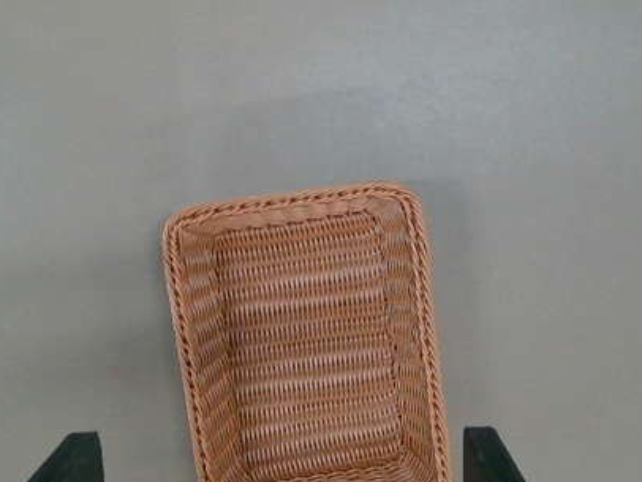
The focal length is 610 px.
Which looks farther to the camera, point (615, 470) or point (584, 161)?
point (615, 470)

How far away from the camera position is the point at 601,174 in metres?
0.61

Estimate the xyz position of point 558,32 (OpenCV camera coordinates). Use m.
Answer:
(0.232, -0.204, 0.585)

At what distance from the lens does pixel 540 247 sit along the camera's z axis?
2.027ft

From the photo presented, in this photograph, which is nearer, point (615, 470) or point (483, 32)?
point (483, 32)

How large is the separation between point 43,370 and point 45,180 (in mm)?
199

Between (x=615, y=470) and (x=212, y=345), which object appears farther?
(x=615, y=470)

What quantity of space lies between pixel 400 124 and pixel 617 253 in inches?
10.11

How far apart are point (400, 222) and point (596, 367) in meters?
0.27

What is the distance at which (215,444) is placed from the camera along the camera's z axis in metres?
0.60

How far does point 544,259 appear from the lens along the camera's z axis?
24.40 inches

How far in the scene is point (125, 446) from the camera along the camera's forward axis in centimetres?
65.2

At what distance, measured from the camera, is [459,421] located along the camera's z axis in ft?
2.11

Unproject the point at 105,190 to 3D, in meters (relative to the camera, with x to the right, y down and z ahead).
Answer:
(-0.217, -0.051, 0.615)

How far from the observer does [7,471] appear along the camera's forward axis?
66.0 centimetres

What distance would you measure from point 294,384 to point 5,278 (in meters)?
0.32

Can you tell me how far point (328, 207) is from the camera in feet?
1.95

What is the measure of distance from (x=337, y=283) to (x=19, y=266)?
12.94 inches

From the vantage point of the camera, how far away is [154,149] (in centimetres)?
60.8

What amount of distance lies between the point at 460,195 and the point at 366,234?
0.10 m

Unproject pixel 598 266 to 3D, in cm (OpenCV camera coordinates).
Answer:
(28.2, 2.5, 61.9)
